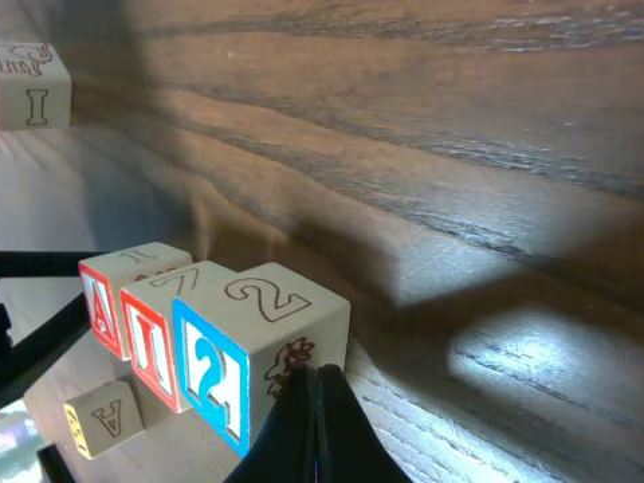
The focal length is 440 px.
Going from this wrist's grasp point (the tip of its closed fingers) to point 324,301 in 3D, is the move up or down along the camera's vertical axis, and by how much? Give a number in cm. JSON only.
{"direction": "up", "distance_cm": 2.1}

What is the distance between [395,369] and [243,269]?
55mm

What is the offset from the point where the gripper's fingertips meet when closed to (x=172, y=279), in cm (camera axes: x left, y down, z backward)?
(4.2, -2.3, -3.4)

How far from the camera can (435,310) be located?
8.6 cm

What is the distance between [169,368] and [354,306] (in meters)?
0.051

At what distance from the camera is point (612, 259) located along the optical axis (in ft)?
0.205

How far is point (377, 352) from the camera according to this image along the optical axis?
0.100 meters

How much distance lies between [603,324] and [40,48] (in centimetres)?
24.1

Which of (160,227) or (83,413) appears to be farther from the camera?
(83,413)

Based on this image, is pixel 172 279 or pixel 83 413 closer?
pixel 172 279

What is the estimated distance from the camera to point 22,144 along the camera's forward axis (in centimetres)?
28.7

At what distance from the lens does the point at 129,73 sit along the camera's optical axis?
0.498ft

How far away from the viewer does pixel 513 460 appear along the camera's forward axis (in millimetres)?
82

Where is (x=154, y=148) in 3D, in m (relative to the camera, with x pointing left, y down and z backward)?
(0.059, -0.033, -0.152)

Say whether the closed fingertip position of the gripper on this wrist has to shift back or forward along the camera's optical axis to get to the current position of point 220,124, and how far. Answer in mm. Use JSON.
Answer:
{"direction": "forward", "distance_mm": 26}

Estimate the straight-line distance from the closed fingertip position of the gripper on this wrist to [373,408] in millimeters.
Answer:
19

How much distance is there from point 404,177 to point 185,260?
0.094 m

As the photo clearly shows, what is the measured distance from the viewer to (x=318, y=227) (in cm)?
10.3

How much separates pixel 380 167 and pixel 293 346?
0.040 m

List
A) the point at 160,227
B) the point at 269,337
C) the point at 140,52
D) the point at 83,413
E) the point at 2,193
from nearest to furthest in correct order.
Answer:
1. the point at 269,337
2. the point at 140,52
3. the point at 160,227
4. the point at 83,413
5. the point at 2,193

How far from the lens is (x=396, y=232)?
0.287ft

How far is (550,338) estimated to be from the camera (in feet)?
0.234

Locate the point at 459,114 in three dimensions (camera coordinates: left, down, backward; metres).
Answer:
(-0.023, -0.021, -0.073)

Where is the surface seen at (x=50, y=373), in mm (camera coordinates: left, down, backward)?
(281, 137, -440)

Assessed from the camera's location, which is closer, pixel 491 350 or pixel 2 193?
pixel 491 350

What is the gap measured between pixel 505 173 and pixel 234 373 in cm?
6.1

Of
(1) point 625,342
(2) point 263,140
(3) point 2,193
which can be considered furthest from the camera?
(3) point 2,193
